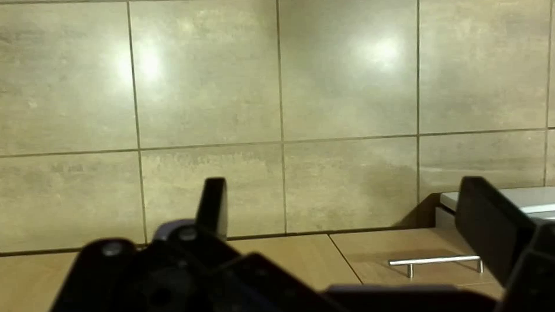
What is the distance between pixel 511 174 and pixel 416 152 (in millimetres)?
271

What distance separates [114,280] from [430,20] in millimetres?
1138

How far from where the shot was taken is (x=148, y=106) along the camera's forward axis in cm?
102.6

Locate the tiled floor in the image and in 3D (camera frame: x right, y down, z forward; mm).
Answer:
(213, 112), at (-157, -107, 1048)

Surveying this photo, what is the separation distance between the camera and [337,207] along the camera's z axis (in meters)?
1.123

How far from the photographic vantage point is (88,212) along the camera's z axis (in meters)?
1.041

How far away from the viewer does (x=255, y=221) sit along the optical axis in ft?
3.610

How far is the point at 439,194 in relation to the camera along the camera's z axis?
1.152 metres

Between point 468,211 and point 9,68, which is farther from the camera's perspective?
point 9,68

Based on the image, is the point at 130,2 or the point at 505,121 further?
the point at 505,121

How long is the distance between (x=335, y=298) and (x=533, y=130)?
1.254 metres

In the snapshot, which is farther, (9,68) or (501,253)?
(9,68)

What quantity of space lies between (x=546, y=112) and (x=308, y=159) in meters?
0.644

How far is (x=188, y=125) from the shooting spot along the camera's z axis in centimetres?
104.4

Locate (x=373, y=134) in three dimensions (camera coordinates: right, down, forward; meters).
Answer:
(0.245, -0.056, 1.108)

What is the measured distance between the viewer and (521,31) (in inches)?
44.05

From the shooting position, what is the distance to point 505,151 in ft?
3.792

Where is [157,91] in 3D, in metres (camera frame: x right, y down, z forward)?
(-0.290, -0.156, 1.024)
